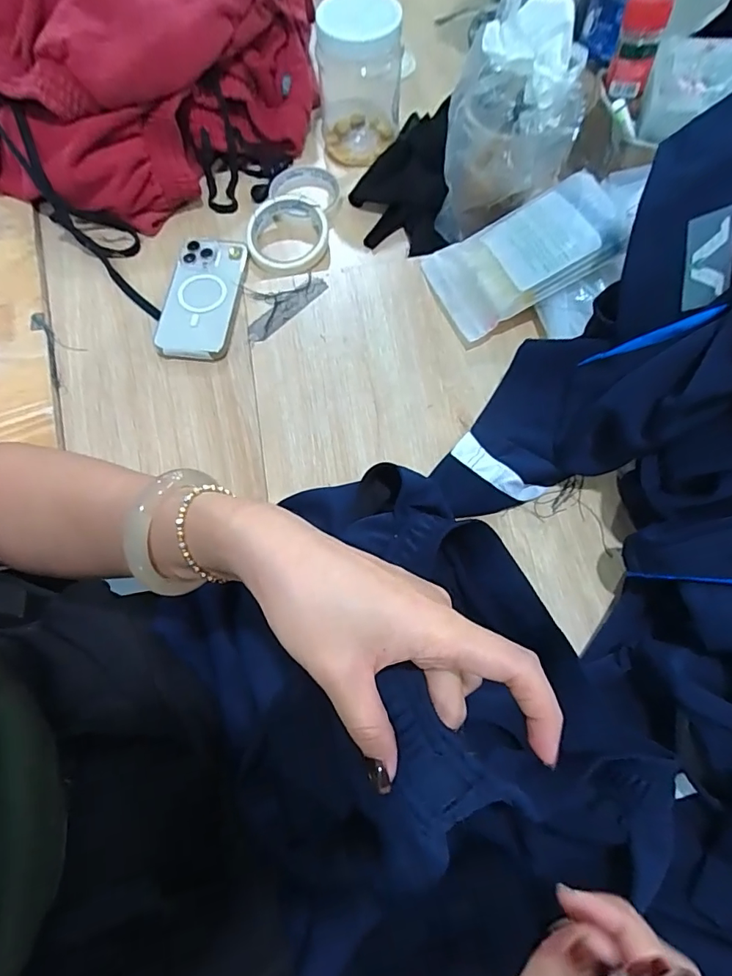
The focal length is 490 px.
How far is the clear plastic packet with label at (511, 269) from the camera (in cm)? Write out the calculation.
Opposite edges: (441, 308), (621, 207)
Physical size ≈ 19.7 cm
Apparent size = √((621 − 441)² + (308 − 207)²) = 206 px
Depth = focal length × physical size / apparent size = 490 × 19.7 / 206 = 46.9 cm
